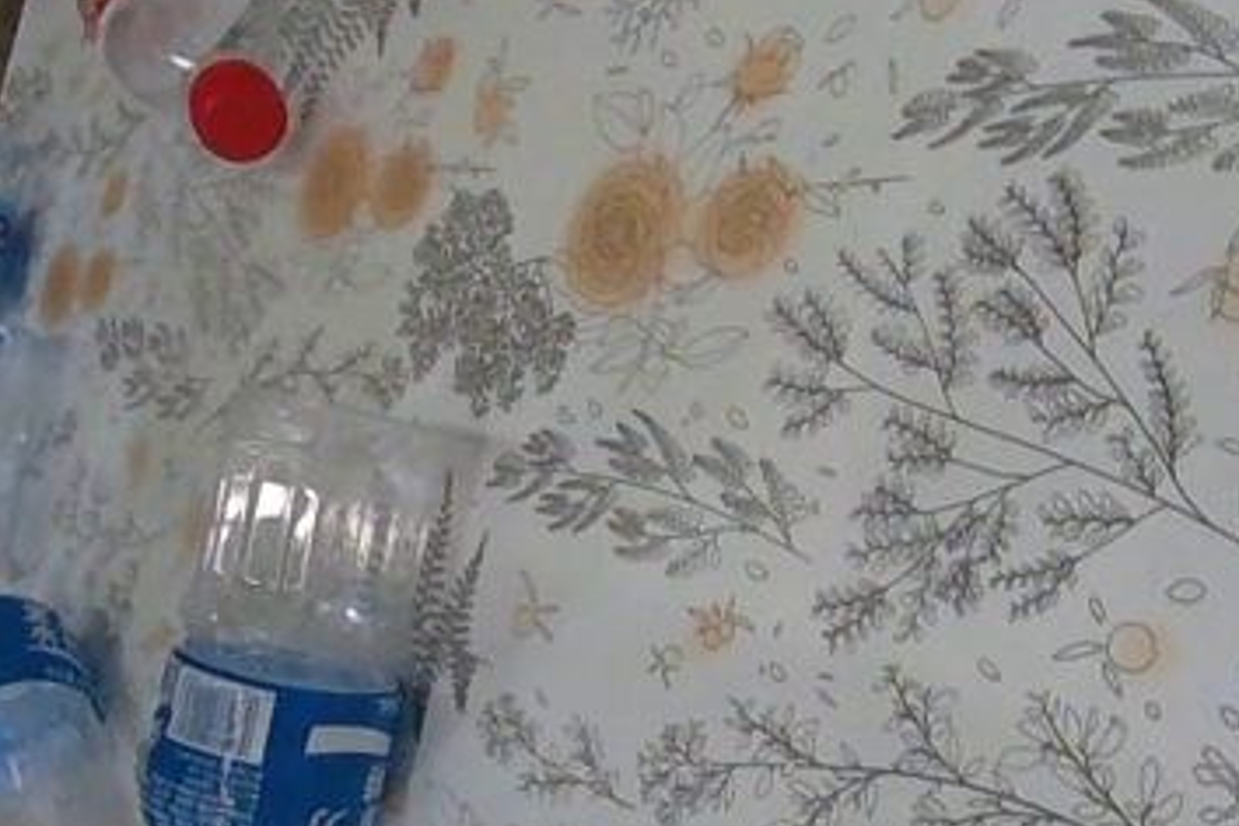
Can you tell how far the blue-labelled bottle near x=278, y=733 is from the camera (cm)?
34.3 cm

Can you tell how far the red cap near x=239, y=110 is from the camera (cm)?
46.2 cm

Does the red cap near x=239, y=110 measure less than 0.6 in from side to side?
Nope

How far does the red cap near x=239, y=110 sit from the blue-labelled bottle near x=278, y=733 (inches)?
9.0 in

